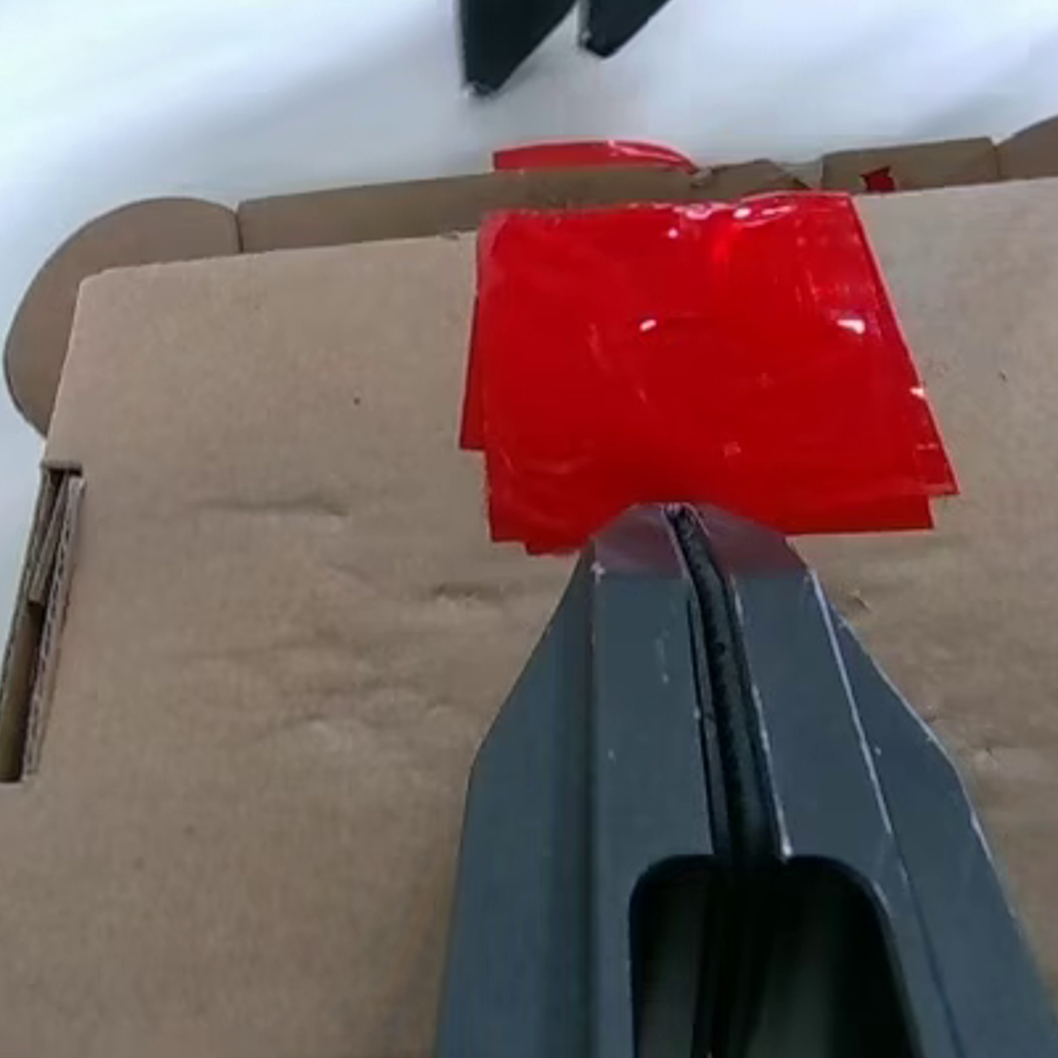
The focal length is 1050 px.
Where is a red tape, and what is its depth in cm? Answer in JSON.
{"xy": [667, 353], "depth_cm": 11.9}
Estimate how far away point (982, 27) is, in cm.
24.9
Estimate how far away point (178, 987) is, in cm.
8.5
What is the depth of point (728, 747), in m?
0.065
